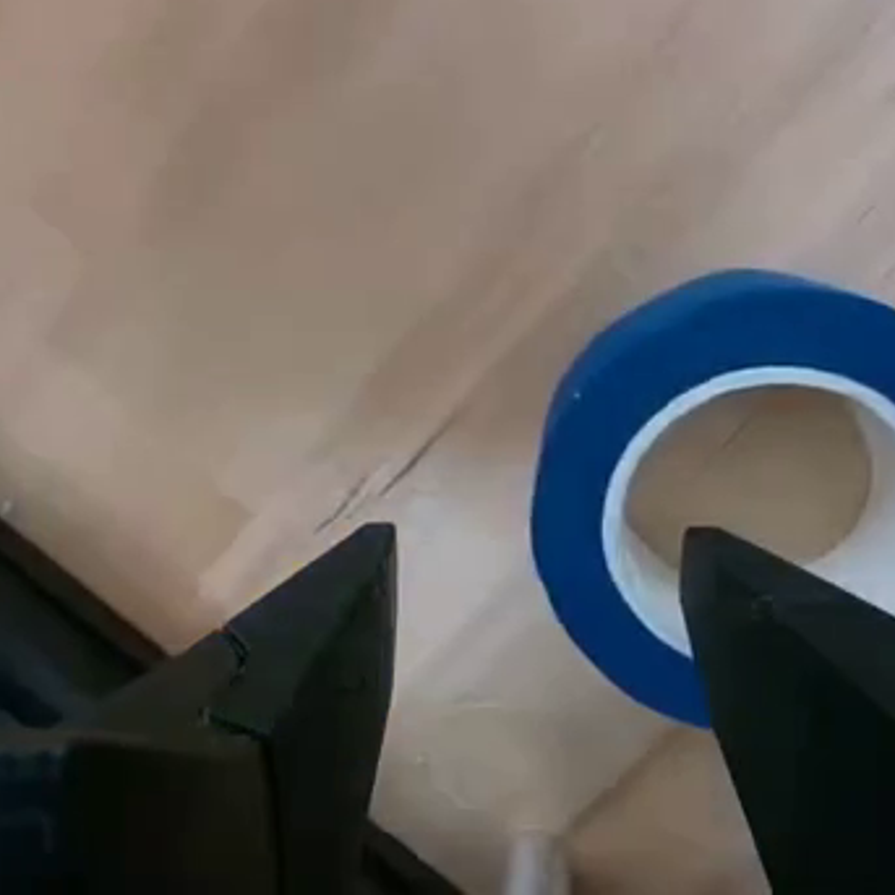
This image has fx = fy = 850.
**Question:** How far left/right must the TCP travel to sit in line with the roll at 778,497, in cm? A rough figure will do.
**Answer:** right by 4 centimeters

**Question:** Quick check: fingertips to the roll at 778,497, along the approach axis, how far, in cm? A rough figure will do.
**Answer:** 3 centimeters

